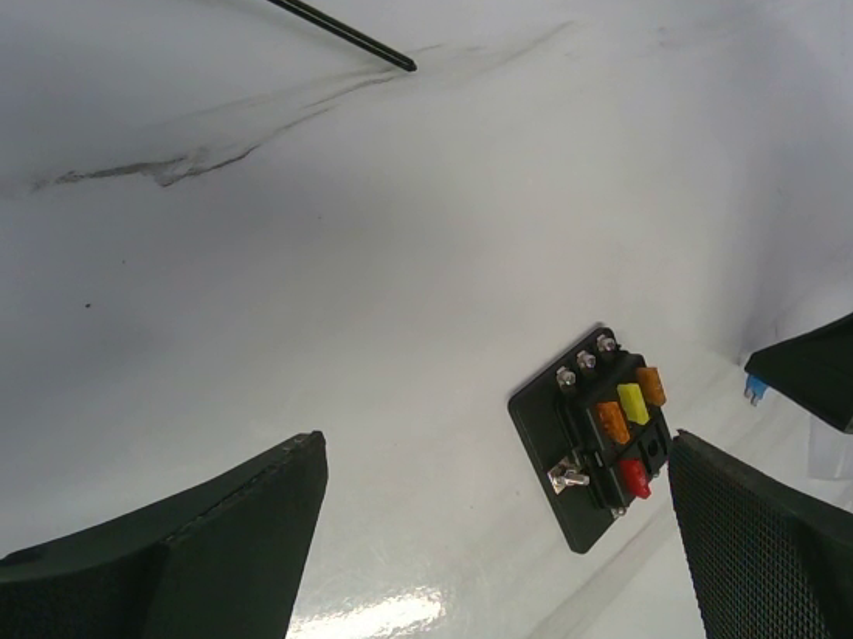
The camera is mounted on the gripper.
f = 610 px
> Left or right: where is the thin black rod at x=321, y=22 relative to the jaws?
left
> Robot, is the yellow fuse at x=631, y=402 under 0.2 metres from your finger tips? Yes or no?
yes
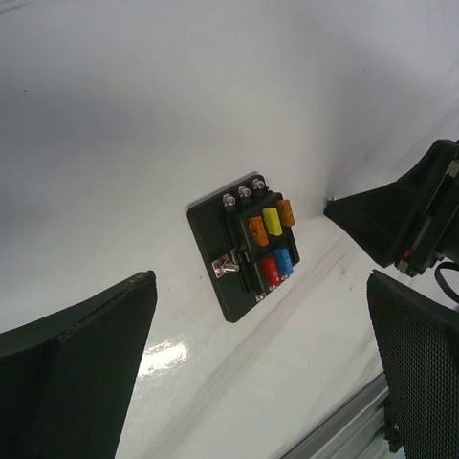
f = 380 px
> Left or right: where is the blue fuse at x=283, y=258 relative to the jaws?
right
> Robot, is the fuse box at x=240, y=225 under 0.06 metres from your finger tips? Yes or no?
no
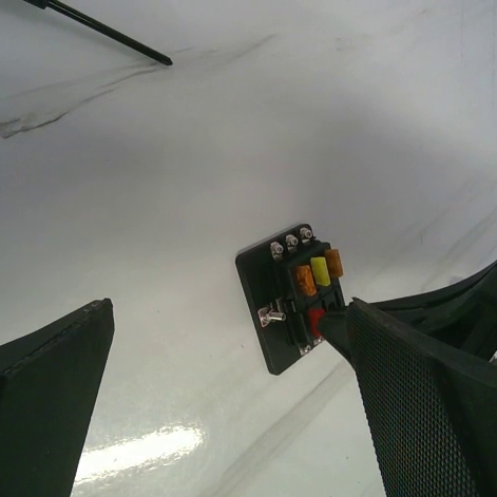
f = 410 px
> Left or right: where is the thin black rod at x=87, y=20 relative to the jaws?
left
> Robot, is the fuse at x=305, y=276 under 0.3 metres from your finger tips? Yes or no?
yes
